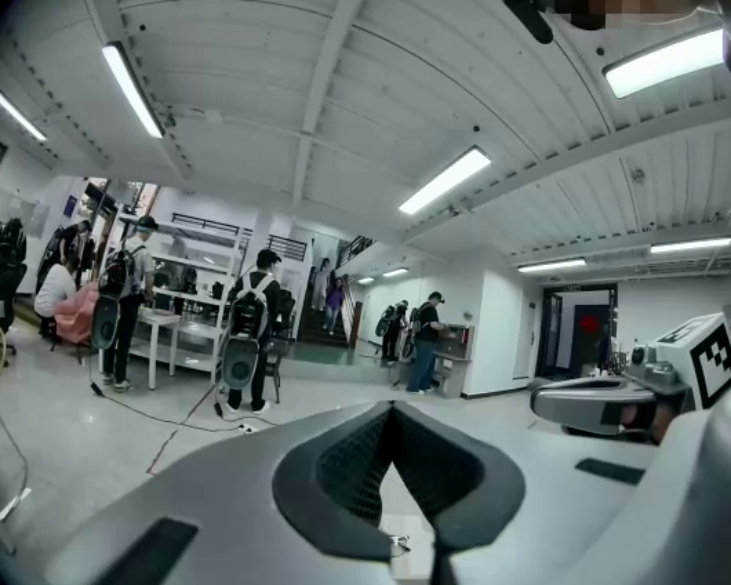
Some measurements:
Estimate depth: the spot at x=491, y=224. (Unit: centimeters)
About 279.0 centimeters

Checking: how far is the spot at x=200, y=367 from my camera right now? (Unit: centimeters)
About 222.9 centimeters

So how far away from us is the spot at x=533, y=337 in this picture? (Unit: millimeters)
About 4015 millimeters

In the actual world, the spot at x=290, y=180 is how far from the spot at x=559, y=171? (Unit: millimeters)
About 3277 millimeters

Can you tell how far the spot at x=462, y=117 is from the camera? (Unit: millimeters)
About 1348 millimeters

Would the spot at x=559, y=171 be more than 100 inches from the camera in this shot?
No

